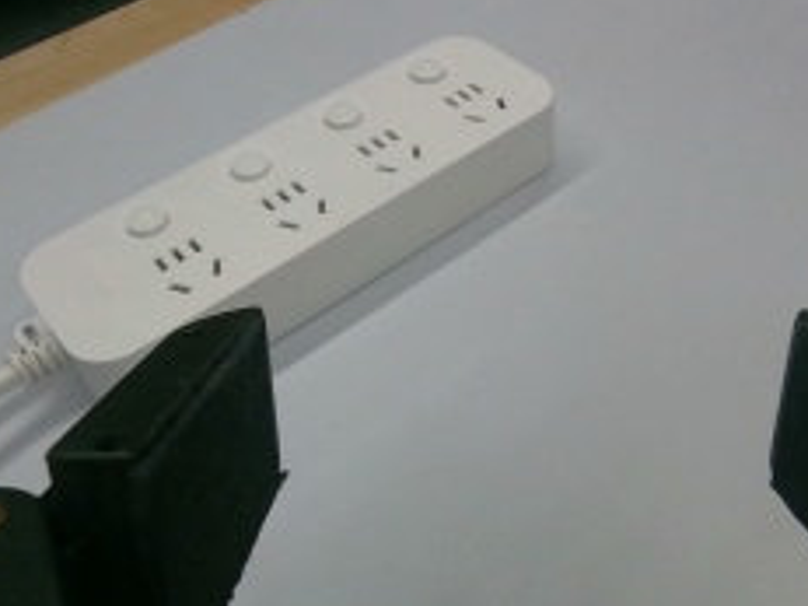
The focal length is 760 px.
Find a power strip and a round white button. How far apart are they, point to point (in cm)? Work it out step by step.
Power strip: at (285, 222), depth ≈ 26.1 cm
Round white button: at (148, 218), depth ≈ 26.2 cm
Offset in the image plane ≈ 4.8 cm
Depth offset = 26.2 - 26.1 = 0.1 cm
Straight-line distance = √(offset in the image plane² + depth offset²) = √(4.8² + 0.1²) = 4.8 cm
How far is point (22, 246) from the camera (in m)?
0.31
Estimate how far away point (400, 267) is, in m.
0.29
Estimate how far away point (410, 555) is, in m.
0.22
